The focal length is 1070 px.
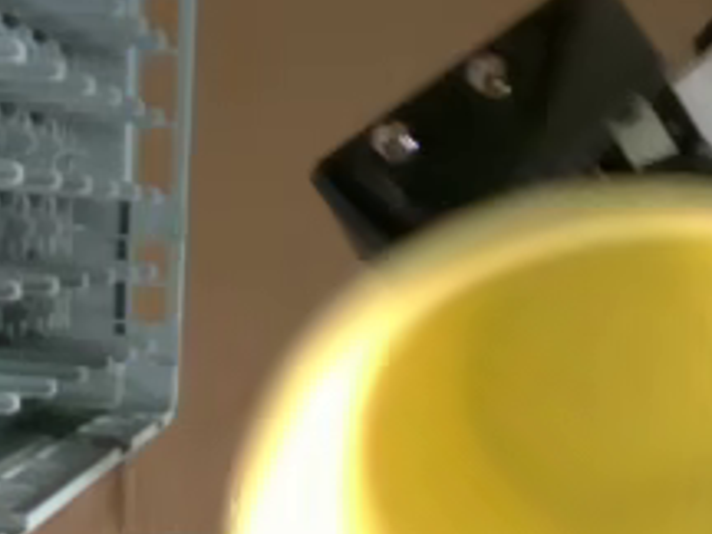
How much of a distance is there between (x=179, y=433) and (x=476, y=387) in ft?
2.962

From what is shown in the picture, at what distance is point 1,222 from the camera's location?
635 millimetres

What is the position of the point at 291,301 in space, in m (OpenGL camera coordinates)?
(-0.059, -0.034, -1.003)

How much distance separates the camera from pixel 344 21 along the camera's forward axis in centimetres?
99.5

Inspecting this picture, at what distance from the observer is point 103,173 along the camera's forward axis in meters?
0.770

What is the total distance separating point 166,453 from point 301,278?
0.693ft

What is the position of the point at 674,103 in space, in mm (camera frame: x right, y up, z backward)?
(62, 31, -209)

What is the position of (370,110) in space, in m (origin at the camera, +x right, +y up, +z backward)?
(0.014, 0.140, -0.994)

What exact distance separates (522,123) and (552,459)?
7.6 centimetres

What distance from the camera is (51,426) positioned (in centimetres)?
64.2

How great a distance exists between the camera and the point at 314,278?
100.1 cm

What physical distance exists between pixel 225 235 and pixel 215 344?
102mm

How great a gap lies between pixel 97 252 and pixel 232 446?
0.315 metres

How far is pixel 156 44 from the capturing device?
73.0cm

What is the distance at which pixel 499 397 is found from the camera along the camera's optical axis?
0.142 m

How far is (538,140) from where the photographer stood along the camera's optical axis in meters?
0.197

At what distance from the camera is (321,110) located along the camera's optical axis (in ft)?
3.271
